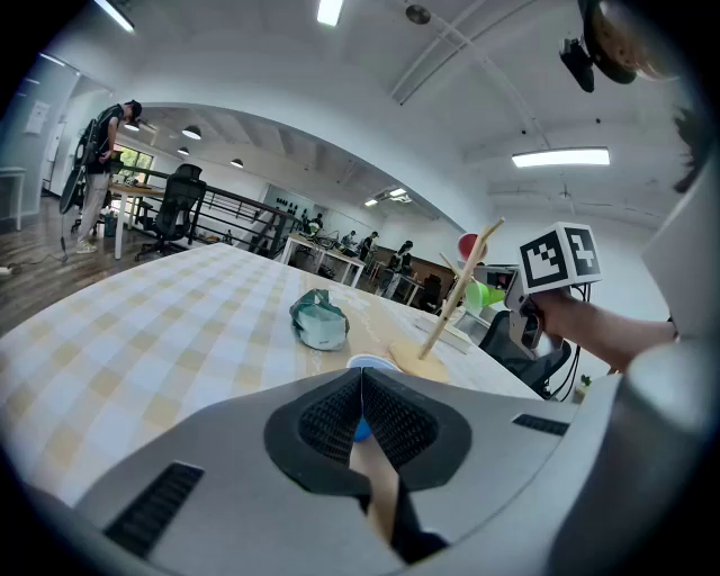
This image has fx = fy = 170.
Query: Determine whether point [305, 234] or point [284, 315] is closer to the camera.
Result: point [284, 315]
Query: For this image, determine the depth of point [323, 200]. No need to be exact.
Result: 4.9 meters
Query: Work out which of point [341, 131] and point [333, 182] is closer to the camera.
Result: point [341, 131]
Query: I want to know how far point [411, 322] is from the camera. No need to be exact.
Result: 0.7 meters
Query: I need the actual distance from point [333, 182] to point [341, 131], not the on-screen one. No need to be exact.
Result: 3.0 meters
Query: Not the pixel distance, the real one: how far is point [323, 200] from point [305, 234]? No need to be exact.
Result: 3.1 meters
Query: Estimate depth: point [411, 297]. No need to be exact.
Result: 4.1 meters
Query: Measure the straight-line distance from point [411, 297] to point [411, 322]. No need to be exact.
Result: 3.6 meters
